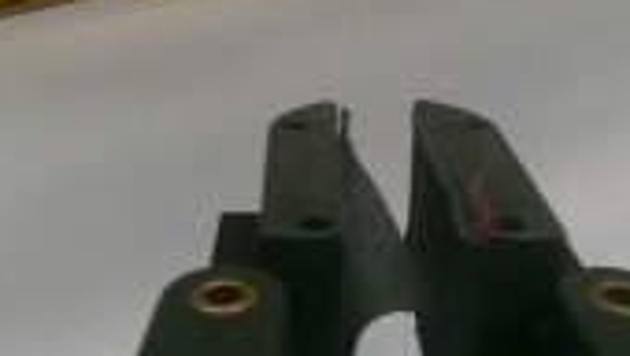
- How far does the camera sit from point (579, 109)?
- 0.239 meters
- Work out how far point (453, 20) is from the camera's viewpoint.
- 0.273 meters
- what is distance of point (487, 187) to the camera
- 0.087 meters
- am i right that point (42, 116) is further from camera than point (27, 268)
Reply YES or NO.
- YES
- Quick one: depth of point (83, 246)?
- 0.190 meters
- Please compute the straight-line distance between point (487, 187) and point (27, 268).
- 0.131 meters
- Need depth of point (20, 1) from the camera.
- 0.268 meters
